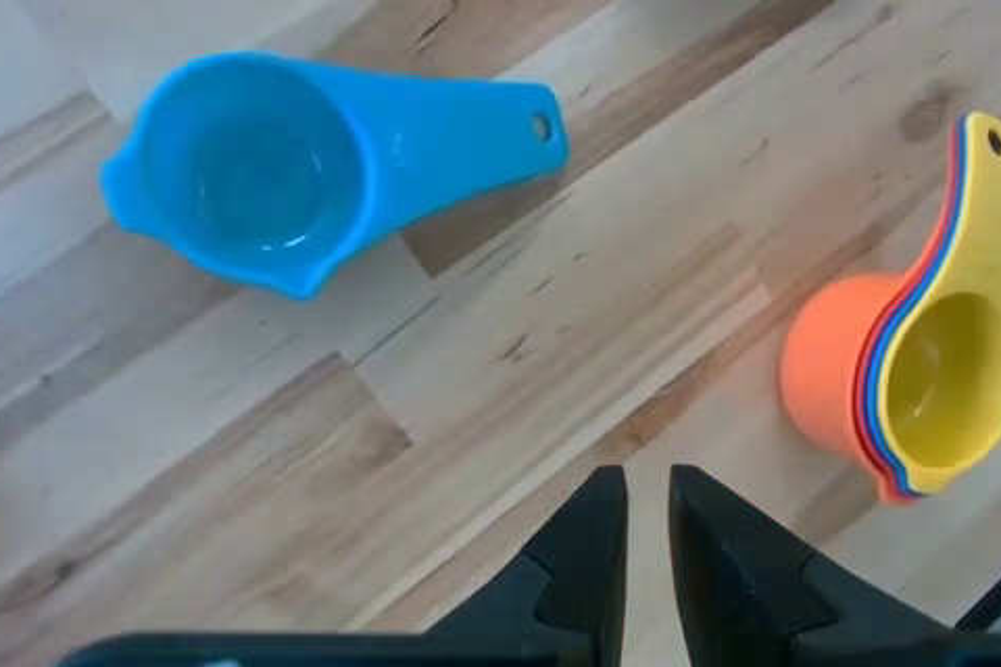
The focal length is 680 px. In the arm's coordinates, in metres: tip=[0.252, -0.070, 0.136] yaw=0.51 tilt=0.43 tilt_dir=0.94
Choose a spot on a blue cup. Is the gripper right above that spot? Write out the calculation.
Blue cup: at (297, 155)
Where the gripper would land: (463, 369)
Gap right in the picture ≈ -0.051 m
Gap up in the picture ≈ 0.071 m
Picture right, in the arm's axes = (cos(yaw), sin(yaw)) = (cos(0.51), sin(0.51)) = (0.873, 0.488)
Picture up, in the arm's axes = (-sin(yaw), cos(yaw)) = (-0.488, 0.873)
Move = gap right × picture right + gap up × picture up = -0.051 × (0.873, 0.488) + 0.071 × (-0.488, 0.873) = (-0.079, 0.037) m
Target = tip + move = (0.252, -0.070) + (-0.079, 0.037) = (0.173, -0.033) m
Length of the move = √((-0.079)² + 0.037²) = 0.087 m
Lined up (within 0.02 m)? 0.087 ≥ 0.02, so no
